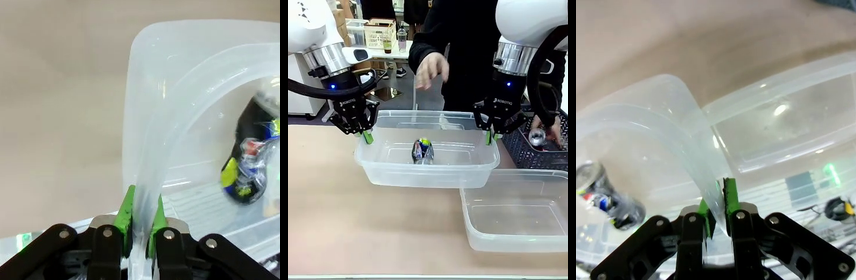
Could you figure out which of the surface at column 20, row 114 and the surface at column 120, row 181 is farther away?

The surface at column 120, row 181

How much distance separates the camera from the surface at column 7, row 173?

33.0 cm

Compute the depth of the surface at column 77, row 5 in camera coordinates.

24.9 cm

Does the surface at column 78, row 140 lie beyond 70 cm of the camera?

No

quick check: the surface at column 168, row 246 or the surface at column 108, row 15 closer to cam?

The surface at column 168, row 246

